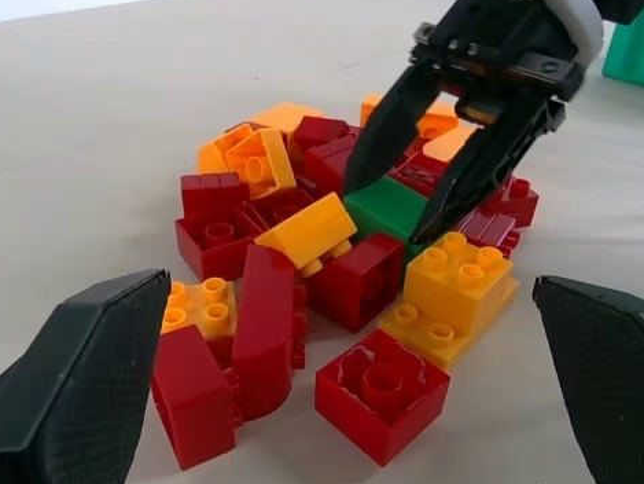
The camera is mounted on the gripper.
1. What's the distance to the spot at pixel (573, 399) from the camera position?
3.5 inches
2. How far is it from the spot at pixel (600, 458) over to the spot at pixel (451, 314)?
4.7 inches
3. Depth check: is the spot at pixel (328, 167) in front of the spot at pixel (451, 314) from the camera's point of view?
No
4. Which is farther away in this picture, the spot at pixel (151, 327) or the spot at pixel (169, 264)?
The spot at pixel (169, 264)
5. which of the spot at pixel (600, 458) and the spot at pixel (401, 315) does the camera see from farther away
The spot at pixel (401, 315)
